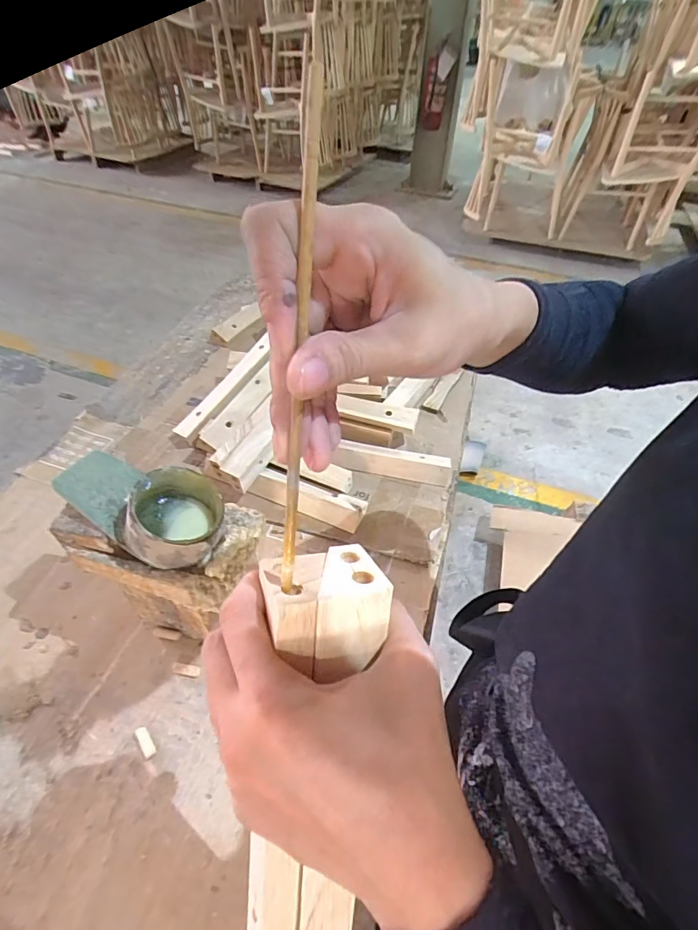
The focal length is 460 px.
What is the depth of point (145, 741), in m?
0.458
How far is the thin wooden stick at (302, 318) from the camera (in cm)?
17.3
